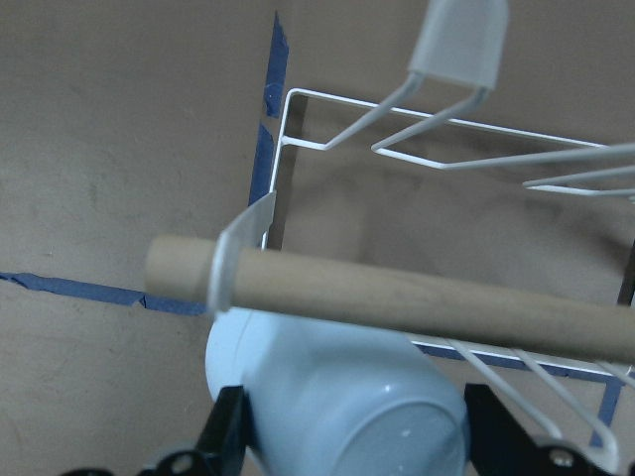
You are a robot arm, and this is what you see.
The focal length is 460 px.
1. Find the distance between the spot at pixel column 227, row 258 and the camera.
9.2 cm.
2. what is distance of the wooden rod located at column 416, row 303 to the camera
9.7 cm.
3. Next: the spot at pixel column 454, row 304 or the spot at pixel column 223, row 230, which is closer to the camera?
The spot at pixel column 454, row 304.
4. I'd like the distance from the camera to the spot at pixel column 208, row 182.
26.2 cm.
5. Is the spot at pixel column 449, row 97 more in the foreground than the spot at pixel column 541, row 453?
No.
